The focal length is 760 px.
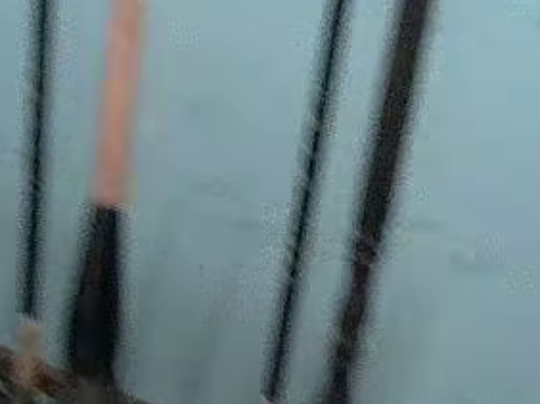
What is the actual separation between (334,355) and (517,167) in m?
0.156

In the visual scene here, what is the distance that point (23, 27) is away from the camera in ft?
1.485

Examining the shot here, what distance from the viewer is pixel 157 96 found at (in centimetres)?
43.4

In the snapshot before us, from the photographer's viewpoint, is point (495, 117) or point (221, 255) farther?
point (221, 255)

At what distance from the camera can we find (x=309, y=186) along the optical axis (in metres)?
0.263

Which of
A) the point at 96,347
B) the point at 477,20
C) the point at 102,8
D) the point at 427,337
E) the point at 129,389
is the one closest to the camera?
the point at 96,347

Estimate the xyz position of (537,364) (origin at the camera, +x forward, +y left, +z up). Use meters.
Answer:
(0.389, -0.135, -0.083)

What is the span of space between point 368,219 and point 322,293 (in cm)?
16.3

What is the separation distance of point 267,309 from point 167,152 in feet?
0.352

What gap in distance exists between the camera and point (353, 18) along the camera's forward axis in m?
0.390

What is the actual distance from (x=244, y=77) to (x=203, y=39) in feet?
0.101

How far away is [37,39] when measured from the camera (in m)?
0.298

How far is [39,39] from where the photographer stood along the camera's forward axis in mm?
298

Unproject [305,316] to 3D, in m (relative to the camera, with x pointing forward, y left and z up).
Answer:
(0.426, -0.020, -0.065)

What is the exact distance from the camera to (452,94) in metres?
0.382

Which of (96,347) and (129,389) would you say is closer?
(96,347)

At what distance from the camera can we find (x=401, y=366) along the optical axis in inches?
16.20

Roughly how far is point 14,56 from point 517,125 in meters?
0.289

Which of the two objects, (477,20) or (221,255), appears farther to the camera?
(221,255)

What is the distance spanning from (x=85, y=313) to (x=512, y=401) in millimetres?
231

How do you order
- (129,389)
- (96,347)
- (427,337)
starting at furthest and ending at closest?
(129,389) → (427,337) → (96,347)

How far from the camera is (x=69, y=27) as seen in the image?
1.446 ft

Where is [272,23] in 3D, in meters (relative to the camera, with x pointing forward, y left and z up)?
(0.407, 0.000, 0.091)
